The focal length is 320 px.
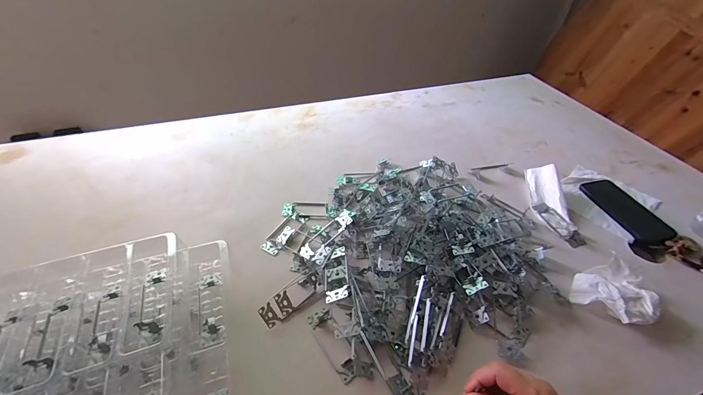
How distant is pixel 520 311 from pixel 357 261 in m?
0.254

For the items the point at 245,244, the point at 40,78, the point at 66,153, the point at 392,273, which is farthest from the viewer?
the point at 40,78

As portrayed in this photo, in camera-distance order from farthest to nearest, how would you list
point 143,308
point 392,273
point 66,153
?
point 66,153, point 392,273, point 143,308

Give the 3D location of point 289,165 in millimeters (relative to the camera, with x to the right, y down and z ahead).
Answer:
(-141, -73, 727)

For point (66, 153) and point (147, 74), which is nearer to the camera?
point (66, 153)

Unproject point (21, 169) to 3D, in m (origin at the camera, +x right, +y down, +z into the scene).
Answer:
(-0.718, -0.061, 0.690)

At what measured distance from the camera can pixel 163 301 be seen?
0.408 meters

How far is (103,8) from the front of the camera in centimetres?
129.8

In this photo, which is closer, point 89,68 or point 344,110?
point 344,110

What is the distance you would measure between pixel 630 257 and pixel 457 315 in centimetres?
33.7

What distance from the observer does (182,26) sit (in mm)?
1445

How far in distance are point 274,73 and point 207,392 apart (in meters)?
1.543

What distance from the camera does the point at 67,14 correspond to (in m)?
1.248

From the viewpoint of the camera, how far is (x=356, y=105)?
0.926 m

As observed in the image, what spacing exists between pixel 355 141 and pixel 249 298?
1.508 ft

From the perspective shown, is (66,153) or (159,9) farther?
(159,9)

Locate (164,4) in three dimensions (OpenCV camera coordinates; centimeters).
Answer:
(-81.6, -84.1, 138.4)

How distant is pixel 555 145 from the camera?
76.9 cm

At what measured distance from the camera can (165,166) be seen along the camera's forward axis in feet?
2.310

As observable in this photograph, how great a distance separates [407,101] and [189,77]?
117.6 centimetres

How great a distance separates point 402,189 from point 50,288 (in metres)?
0.560

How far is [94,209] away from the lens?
60.7cm

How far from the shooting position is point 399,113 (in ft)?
2.919
